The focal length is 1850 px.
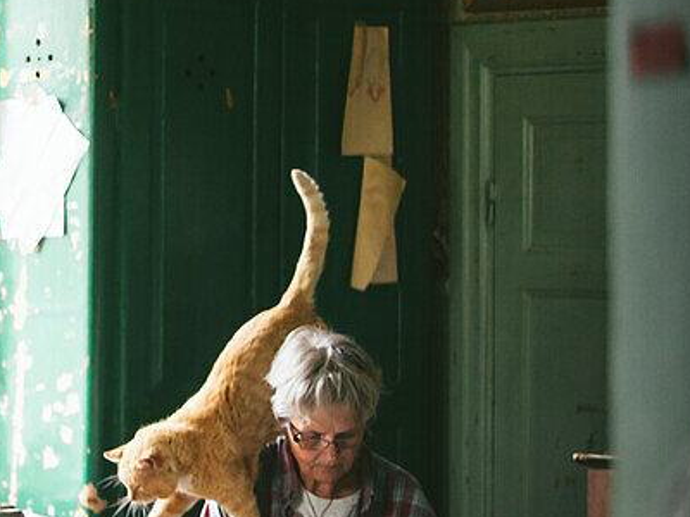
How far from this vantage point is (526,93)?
461 centimetres

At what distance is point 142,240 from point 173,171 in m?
0.18

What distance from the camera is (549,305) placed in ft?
15.0

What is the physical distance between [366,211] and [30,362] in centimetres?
91

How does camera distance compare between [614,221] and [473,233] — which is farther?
[473,233]

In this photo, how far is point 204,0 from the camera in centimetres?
431

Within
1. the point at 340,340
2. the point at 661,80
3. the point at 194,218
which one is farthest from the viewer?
the point at 194,218

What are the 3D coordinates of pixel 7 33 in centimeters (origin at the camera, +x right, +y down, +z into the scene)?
(-80, -53, 439)

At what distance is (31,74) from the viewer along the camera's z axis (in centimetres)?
432

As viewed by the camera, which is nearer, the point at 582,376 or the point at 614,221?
the point at 614,221

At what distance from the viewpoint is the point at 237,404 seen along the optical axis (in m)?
3.41

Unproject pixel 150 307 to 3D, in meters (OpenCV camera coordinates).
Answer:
(-0.45, 0.11, 4.26)

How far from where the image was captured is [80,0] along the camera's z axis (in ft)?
13.7

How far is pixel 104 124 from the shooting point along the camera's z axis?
417 cm

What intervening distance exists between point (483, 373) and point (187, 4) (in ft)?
3.97

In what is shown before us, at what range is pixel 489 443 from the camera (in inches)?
184

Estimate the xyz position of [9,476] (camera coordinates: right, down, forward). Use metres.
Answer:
(-0.79, 0.52, 4.38)

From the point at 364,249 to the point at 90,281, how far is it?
76cm

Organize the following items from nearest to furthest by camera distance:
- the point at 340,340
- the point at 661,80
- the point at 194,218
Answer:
1. the point at 661,80
2. the point at 340,340
3. the point at 194,218

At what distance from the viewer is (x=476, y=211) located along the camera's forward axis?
4.72 metres

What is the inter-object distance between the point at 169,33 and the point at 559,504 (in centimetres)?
147

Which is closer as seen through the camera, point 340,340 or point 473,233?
point 340,340

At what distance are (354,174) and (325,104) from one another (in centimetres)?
20
